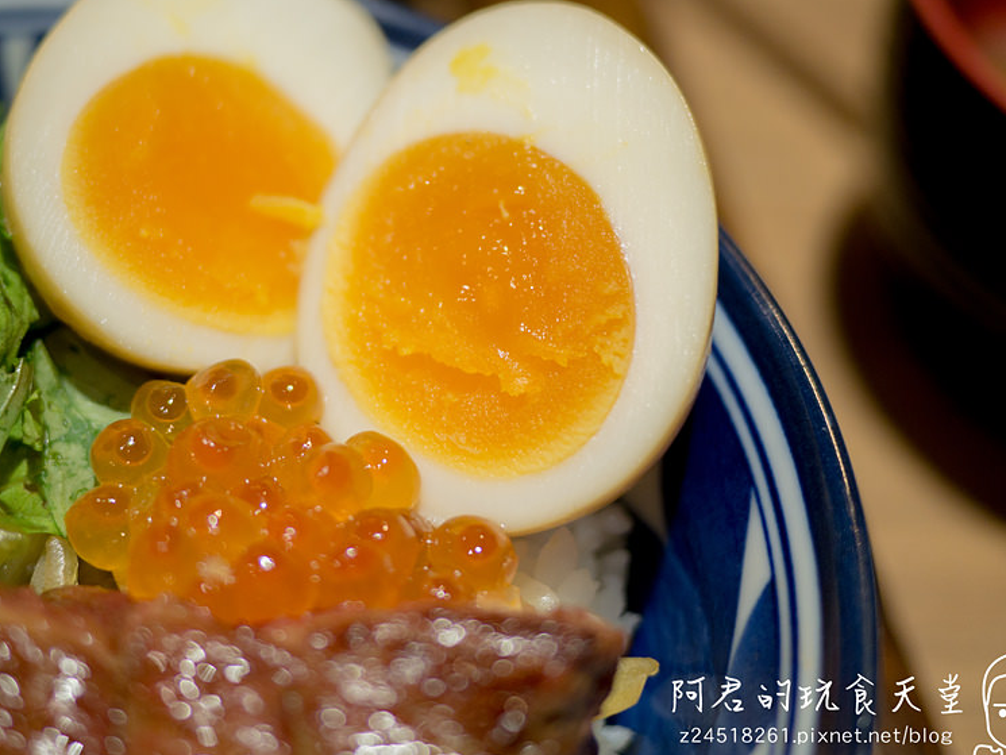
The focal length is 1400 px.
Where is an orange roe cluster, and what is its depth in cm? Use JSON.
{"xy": [268, 504], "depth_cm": 13.1}
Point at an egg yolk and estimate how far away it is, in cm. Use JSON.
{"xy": [481, 304], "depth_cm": 14.4}
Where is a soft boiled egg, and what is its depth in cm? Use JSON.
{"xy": [516, 266], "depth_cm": 14.4}
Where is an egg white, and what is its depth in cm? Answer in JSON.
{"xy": [638, 196], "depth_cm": 14.2}
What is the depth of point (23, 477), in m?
0.146
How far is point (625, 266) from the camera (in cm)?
14.1
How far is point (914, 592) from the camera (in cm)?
17.3
